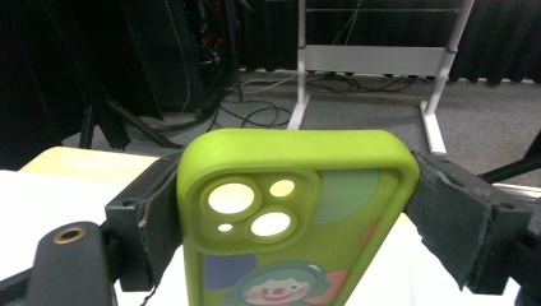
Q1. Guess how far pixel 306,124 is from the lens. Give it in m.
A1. 1.65 metres

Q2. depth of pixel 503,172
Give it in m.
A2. 1.11 metres

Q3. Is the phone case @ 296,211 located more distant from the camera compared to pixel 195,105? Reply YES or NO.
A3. NO

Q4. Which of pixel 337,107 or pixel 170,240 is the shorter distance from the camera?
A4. pixel 170,240

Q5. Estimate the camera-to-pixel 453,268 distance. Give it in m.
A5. 0.07 metres

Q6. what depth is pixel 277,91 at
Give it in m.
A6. 1.98 metres

